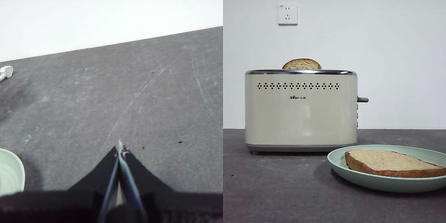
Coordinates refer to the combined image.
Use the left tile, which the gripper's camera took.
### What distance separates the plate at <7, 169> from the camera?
11.6 in.

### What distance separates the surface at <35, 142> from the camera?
13.8 in.

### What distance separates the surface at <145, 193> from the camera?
3.0 in.

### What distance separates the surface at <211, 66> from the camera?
18.5 in.

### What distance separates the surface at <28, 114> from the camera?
16.9 in.

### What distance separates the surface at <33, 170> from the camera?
11.8 in.

